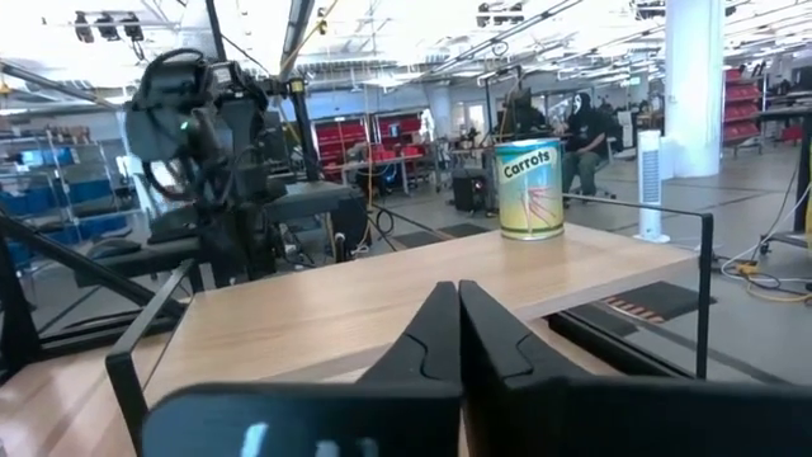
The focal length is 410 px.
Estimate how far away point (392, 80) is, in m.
4.546
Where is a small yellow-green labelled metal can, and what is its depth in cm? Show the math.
Location: (528, 159)
Edge pixels: (499, 191), (561, 188)
Apparent size = sqrt((561 - 499)^2 + (191 - 188)^2) = 62 px
Real size: about 6.9 cm
Distance = focal length * real size / apparent size = 410 * 6.9 / 62 = 45.6 cm
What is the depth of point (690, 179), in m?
4.543
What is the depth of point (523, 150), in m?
0.424
